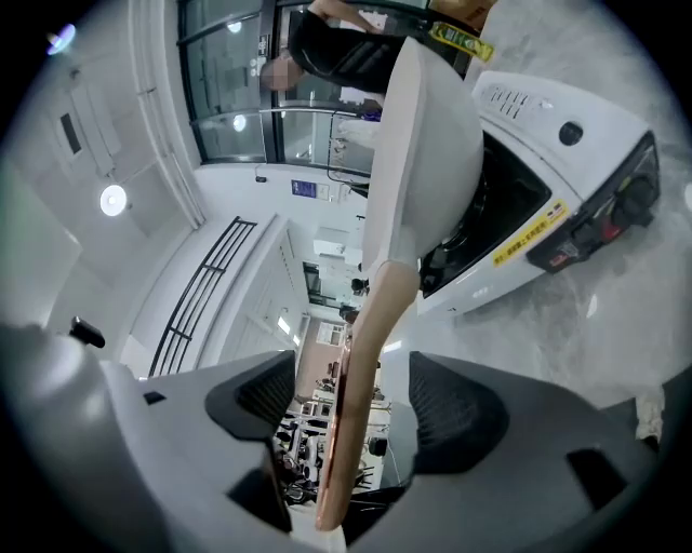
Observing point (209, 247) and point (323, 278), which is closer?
point (209, 247)

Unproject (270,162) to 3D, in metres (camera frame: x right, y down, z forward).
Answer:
(-1.406, -2.015, 2.392)

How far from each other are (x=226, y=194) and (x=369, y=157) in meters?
2.95

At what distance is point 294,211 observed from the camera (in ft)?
9.75

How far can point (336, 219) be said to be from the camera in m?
3.02

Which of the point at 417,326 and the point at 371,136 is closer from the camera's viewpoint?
the point at 417,326

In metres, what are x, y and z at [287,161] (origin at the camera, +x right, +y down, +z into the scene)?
(-1.132, -2.059, 2.477)

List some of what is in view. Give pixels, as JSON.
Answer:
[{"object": "handle", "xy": [360, 358]}]

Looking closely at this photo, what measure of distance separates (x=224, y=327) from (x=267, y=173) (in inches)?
101.06

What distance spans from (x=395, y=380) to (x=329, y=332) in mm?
4954

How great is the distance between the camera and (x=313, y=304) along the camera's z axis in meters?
5.11

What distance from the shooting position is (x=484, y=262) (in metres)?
0.13

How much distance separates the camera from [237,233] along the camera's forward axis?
3.00 m

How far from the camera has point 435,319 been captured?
9.66 inches

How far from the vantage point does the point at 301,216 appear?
10.076 feet

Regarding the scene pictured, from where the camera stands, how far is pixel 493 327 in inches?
6.86

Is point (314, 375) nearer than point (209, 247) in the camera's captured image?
No

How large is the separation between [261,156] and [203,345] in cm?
333.1
